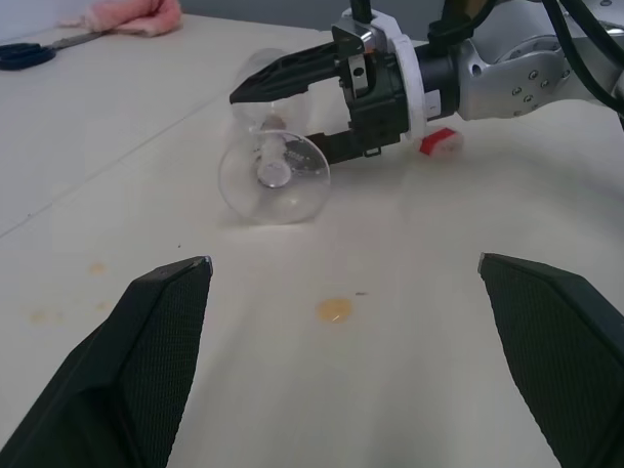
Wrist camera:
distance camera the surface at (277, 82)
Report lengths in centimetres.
The depth is 24.4 centimetres.
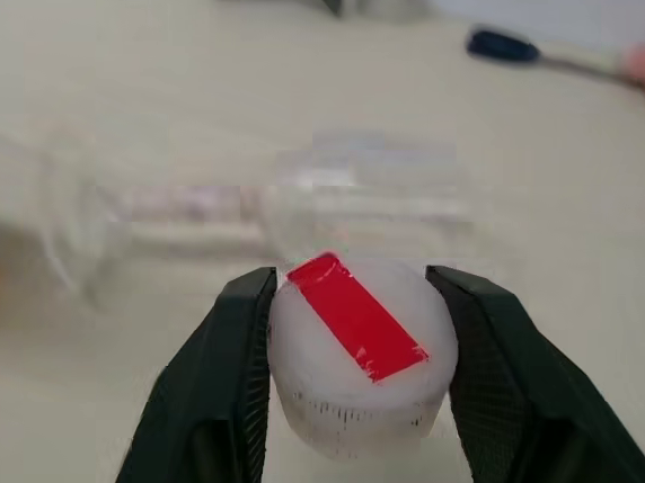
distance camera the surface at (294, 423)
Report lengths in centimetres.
The depth is 8.4 centimetres.
